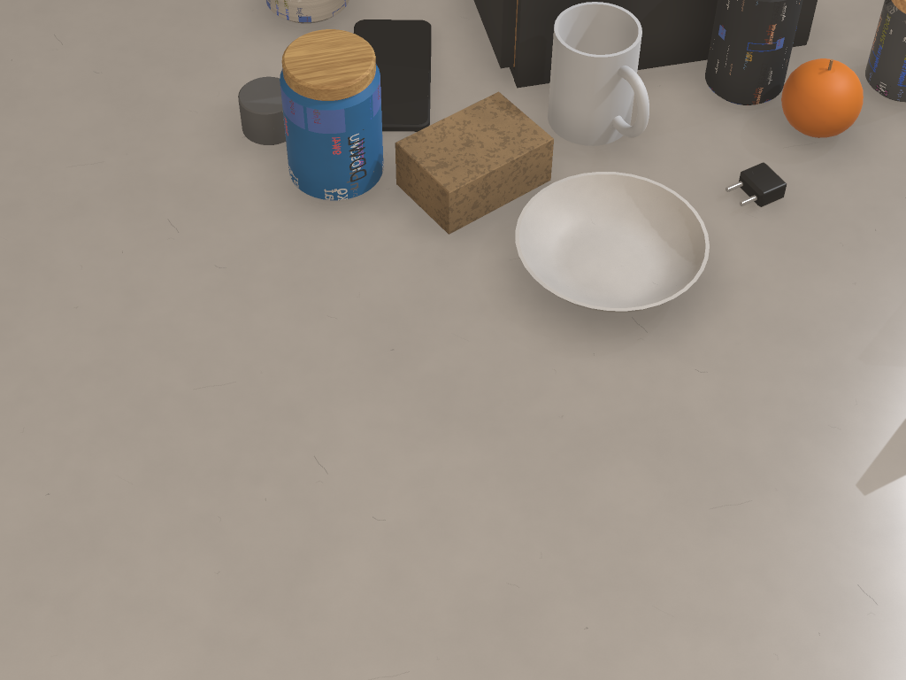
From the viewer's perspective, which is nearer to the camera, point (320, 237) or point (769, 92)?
point (320, 237)

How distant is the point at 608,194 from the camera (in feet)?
4.016

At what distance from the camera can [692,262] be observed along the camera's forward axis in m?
1.173

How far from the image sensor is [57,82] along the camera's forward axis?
1336 mm

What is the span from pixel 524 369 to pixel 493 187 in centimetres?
17.0

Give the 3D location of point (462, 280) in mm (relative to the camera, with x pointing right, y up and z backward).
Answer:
(7, 47, -1186)

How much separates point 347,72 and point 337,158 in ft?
0.241

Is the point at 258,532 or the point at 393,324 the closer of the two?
the point at 258,532

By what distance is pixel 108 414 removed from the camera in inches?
43.21

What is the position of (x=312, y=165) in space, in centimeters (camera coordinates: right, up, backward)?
(-11.2, 14.0, -120.8)

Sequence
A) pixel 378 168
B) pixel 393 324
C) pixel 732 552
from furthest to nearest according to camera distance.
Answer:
pixel 378 168, pixel 393 324, pixel 732 552

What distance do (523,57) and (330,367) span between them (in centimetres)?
35.6

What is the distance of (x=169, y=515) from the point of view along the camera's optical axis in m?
1.041

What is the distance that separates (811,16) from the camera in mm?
1353

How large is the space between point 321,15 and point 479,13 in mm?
144

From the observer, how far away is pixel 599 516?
3.424 feet

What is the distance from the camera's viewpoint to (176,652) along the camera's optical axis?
97.4 centimetres
